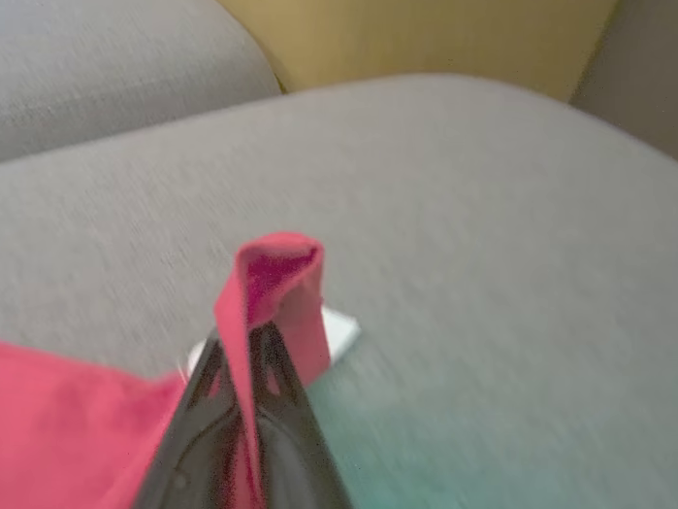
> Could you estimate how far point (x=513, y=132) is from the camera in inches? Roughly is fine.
It's 11 inches away.
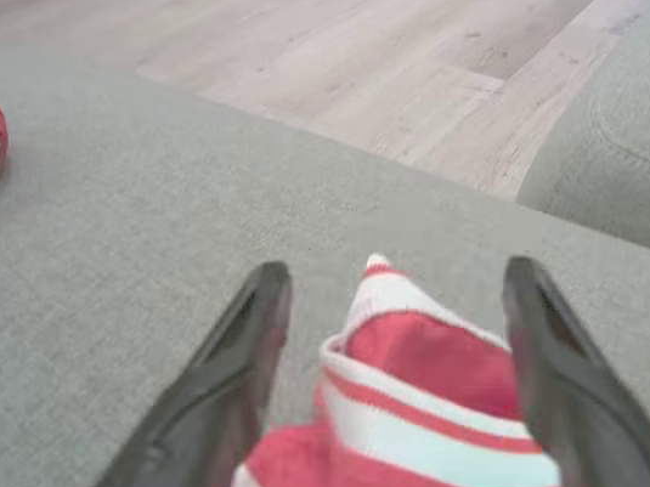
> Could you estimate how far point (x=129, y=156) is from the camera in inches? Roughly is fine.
It's 12 inches away.
